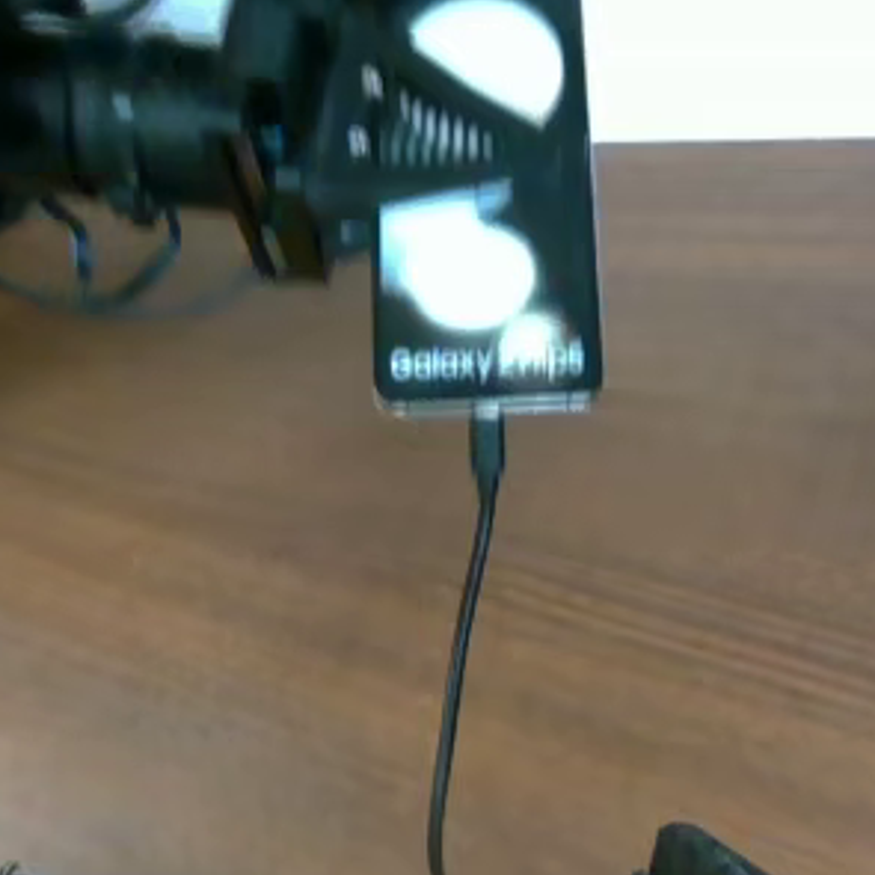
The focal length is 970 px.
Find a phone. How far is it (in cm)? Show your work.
Pixel: (490, 244)
Edge pixels: (410, 198), (594, 198)
Apparent size = 594 - 410 = 184 px
True size ≈ 5.9 cm
Depth = focal length × true size / apparent size = 970 × 5.9 / 184 = 31.1 cm
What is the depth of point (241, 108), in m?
0.288
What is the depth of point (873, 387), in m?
0.510
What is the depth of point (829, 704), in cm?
41.3
